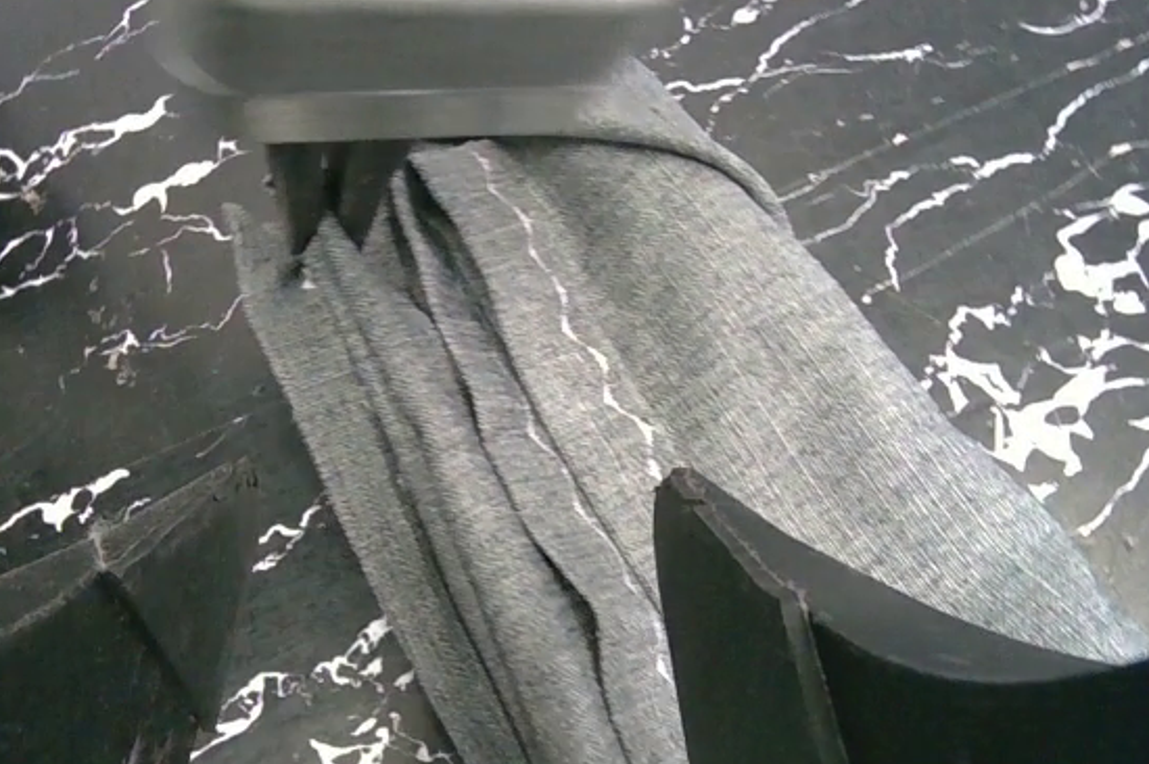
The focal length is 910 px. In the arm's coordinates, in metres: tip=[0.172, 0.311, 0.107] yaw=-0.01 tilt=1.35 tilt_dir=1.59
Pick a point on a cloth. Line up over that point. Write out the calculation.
Cloth: pixel (583, 332)
Going straight down, the gripper lands at: (448, 485)
Gap right in the image ≈ 0.023 m
Gap up in the image ≈ 0.068 m
Image right, in the arm's axes = (cos(yaw), sin(yaw)) = (cos(-0.01), sin(-0.01)) = (1.000, -0.010)
Image up, in the arm's axes = (-sin(yaw), cos(yaw)) = (0.010, 1.000)
Move = gap right * image right + gap up * image up = 0.023 * (1.000, -0.010) + 0.068 * (0.010, 1.000) = (0.024, 0.068) m
Target = tip + move = (0.172, 0.311) + (0.024, 0.068) = (0.196, 0.379) m
Length of the move = sqrt(0.024^2 + 0.068^2) = 0.072 m
Lined up before moving (within 0.02 m)? 0.072 >= 0.02, so no
